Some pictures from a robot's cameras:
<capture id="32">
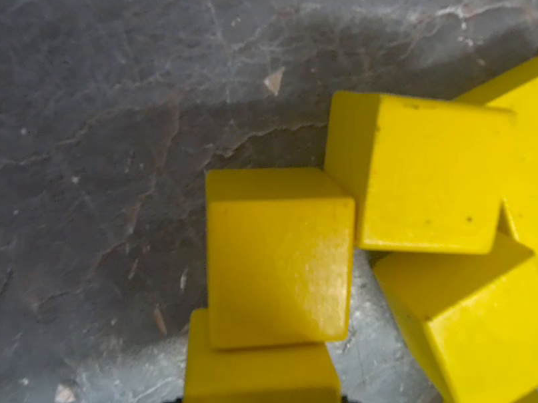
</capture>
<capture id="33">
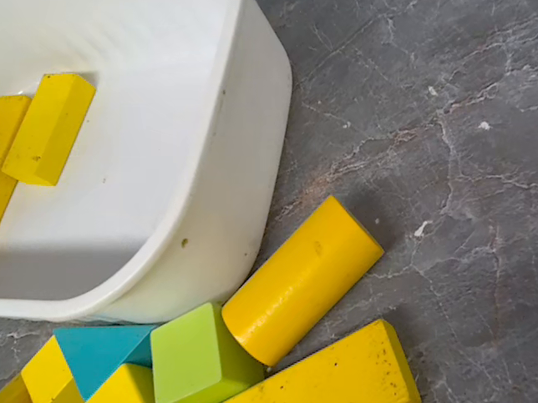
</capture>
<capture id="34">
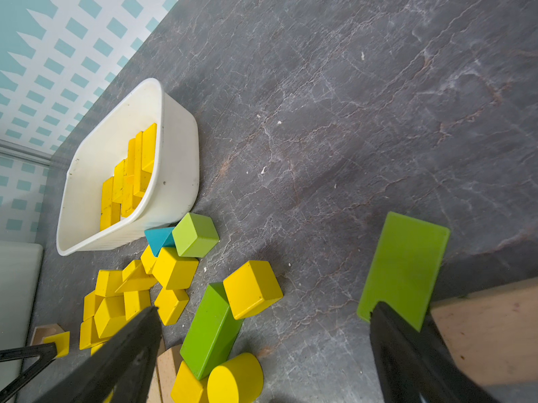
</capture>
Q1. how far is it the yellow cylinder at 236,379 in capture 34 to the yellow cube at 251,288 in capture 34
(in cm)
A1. 5.8

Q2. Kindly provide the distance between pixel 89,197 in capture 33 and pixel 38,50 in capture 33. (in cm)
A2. 9.8

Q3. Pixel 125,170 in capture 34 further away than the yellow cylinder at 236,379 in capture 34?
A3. Yes

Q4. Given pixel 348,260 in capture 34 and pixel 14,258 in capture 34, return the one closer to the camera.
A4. pixel 348,260 in capture 34

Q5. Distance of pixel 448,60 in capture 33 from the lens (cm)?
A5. 24.0

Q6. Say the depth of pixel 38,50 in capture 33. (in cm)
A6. 36.9

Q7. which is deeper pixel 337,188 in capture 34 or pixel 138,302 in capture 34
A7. pixel 138,302 in capture 34

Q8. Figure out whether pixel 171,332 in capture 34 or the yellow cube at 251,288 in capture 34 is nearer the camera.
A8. yellow cube at 251,288 in capture 34

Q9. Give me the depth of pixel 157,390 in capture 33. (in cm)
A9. 22.0

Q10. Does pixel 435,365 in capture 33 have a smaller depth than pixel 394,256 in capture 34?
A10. No

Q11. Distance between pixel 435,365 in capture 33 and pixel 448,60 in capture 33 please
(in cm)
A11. 12.4

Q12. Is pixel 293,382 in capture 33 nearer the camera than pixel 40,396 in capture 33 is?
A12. Yes

